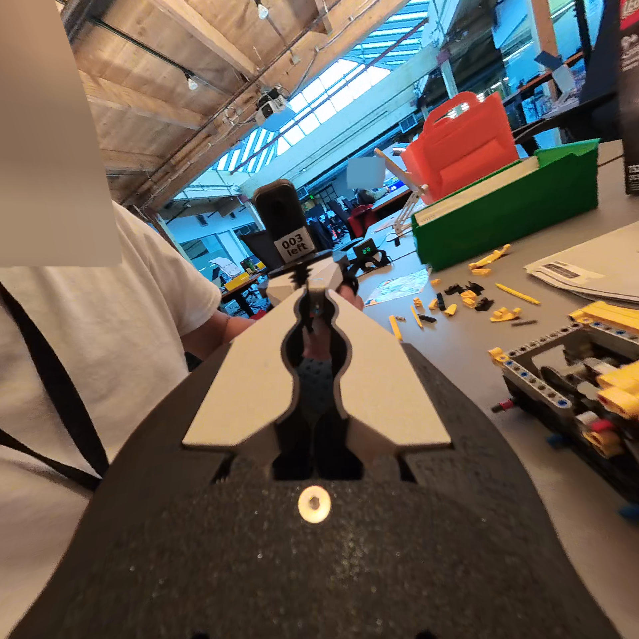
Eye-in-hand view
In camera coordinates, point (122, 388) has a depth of 26 cm.
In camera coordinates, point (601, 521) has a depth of 14 cm.
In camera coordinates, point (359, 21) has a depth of 386 cm.
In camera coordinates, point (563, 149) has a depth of 49 cm.
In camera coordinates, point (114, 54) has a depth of 290 cm.
